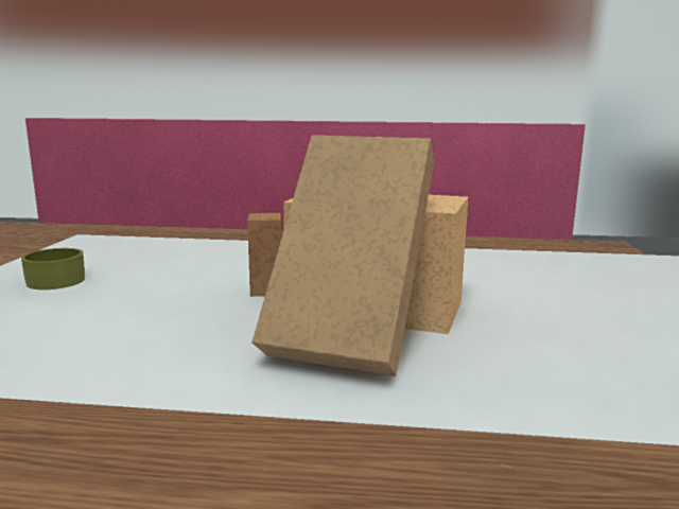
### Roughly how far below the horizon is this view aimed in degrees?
15

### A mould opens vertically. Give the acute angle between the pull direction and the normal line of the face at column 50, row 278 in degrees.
88

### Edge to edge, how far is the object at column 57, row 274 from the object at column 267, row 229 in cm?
14

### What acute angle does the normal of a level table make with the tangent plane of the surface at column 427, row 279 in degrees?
0

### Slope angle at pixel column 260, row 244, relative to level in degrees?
90

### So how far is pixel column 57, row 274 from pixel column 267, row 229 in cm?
17

